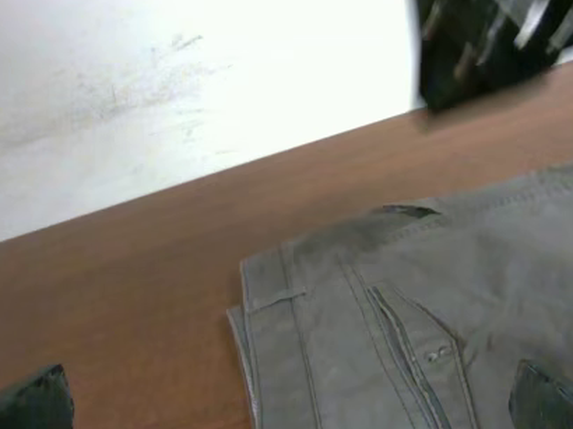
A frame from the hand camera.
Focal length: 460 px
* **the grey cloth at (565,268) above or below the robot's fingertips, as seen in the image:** above
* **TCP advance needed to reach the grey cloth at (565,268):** 20.5 cm
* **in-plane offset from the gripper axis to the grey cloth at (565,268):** right 19.3 cm, down 9.6 cm
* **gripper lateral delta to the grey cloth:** right 19.3 cm
